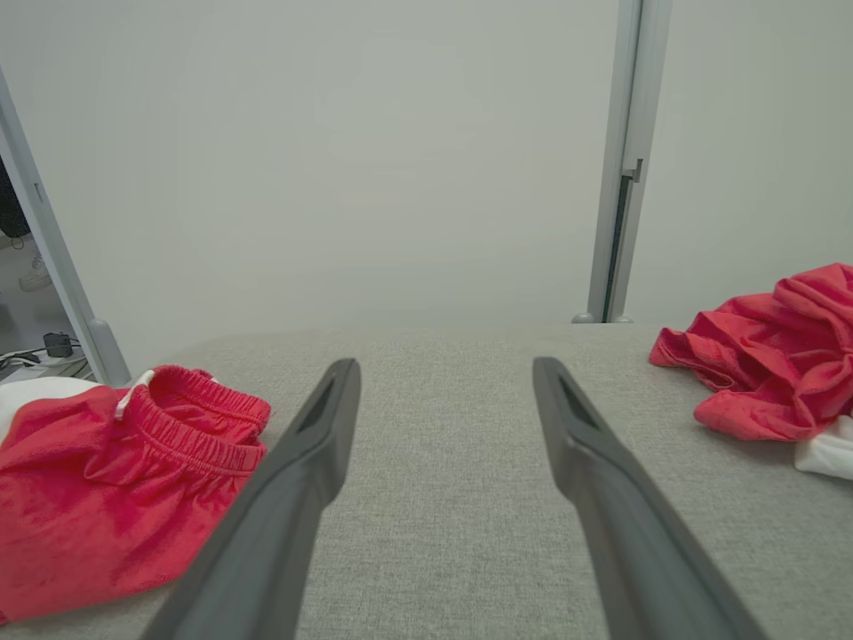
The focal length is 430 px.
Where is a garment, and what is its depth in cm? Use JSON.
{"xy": [48, 532], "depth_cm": 17.9}
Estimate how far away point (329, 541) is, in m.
0.225
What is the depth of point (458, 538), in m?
0.223
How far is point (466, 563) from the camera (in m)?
0.211
